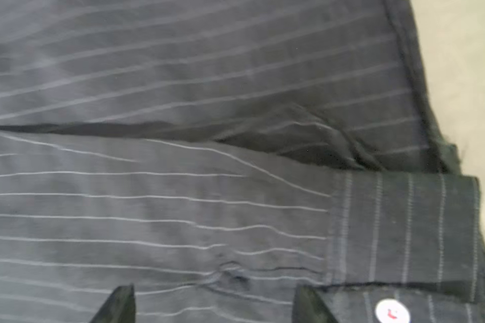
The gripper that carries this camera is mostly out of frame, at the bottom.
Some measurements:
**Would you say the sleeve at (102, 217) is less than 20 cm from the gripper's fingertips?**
yep

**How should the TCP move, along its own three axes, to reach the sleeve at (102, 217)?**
left 5.9 cm; down 4.2 cm; forward 8.2 cm

